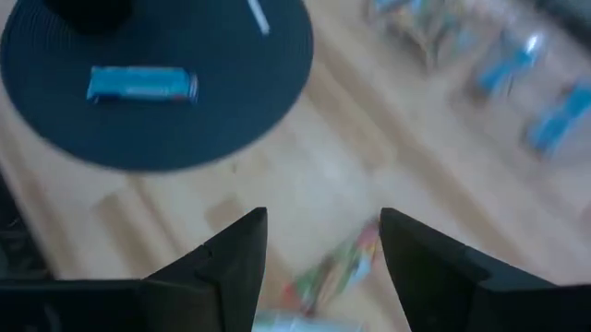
* **distance camera to the green-orange bar seen at (337, 267):** 11.8 in
* **the spot at pixel (452, 206) z distance from camera:** 13.6 in
* **3D distance between the spot at pixel (373, 173) and the green-orange bar seen at (337, 267):** 4.6 in
